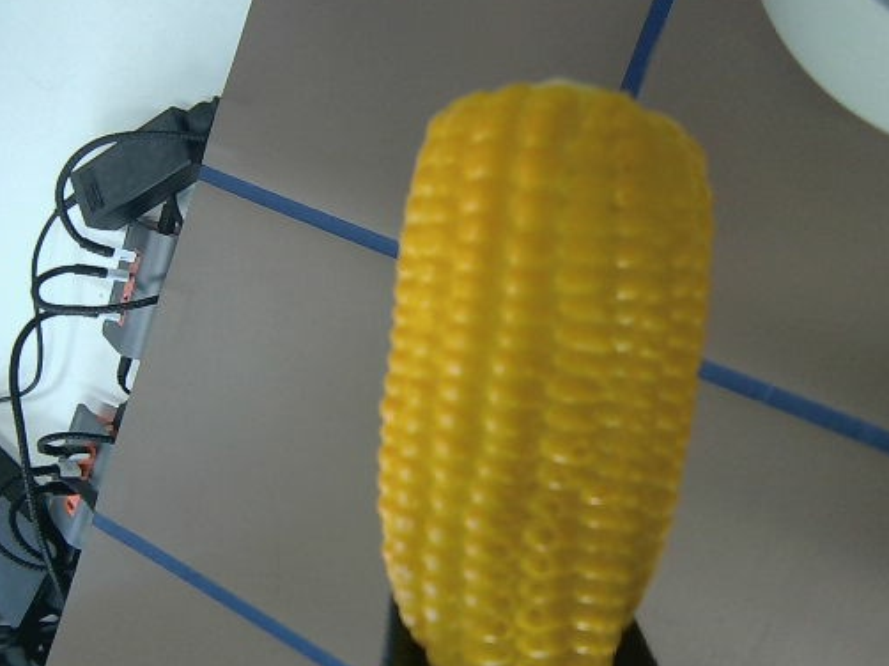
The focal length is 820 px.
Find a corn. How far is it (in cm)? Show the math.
Location: (541, 397)
Endpoints: (380, 411), (688, 446)
Size in the image = √((688 - 380)² + (446 - 411)²) = 310 px
True size ≈ 5.2 cm
Distance from the camera = focal length × true size / size in the image = 820 × 5.2 / 310 = 13.8 cm
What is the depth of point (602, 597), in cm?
13.2
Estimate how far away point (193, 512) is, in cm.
51.0
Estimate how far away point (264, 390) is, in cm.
48.8
